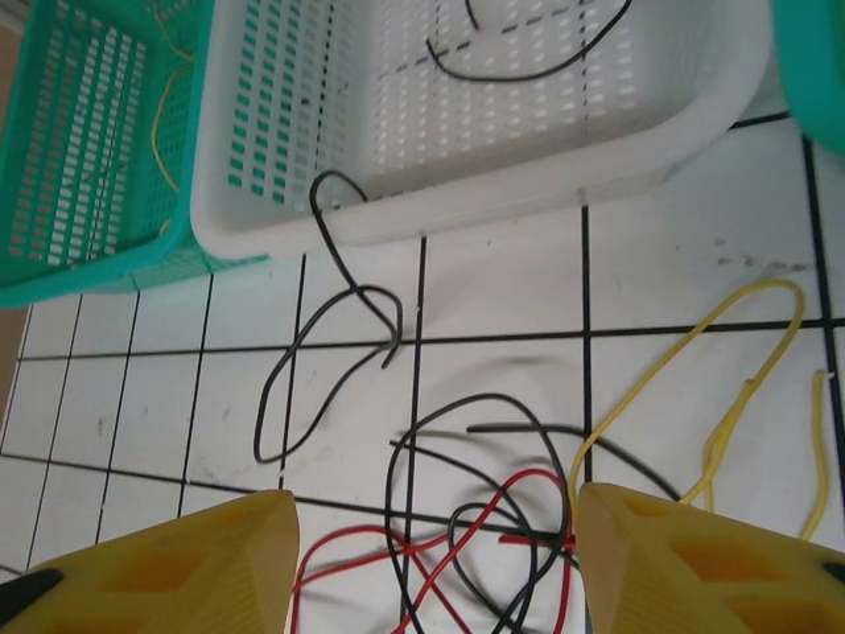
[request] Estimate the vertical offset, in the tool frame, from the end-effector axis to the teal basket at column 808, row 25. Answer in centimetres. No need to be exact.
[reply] Up: 8 centimetres
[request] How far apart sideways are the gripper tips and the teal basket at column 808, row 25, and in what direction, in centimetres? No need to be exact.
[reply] Right: 11 centimetres
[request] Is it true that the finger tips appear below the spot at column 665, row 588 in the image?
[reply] No
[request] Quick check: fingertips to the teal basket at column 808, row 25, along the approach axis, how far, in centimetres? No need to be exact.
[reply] 10 centimetres
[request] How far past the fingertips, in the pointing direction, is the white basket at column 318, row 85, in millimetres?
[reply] 315 millimetres
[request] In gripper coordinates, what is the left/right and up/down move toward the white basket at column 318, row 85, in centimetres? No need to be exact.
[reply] Left: 7 centimetres / up: 6 centimetres
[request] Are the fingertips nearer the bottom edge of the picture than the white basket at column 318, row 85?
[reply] Yes
